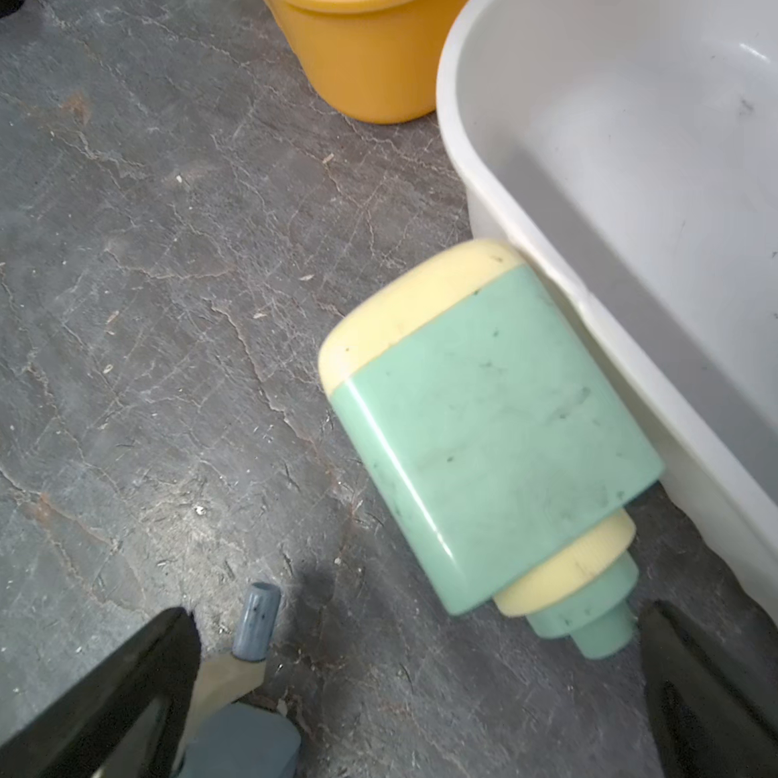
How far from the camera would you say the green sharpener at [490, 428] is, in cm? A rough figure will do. 9 cm
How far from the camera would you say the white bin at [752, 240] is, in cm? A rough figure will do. 17 cm
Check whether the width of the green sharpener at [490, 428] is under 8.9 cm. yes
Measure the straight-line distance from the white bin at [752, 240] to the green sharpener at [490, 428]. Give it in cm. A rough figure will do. 15 cm
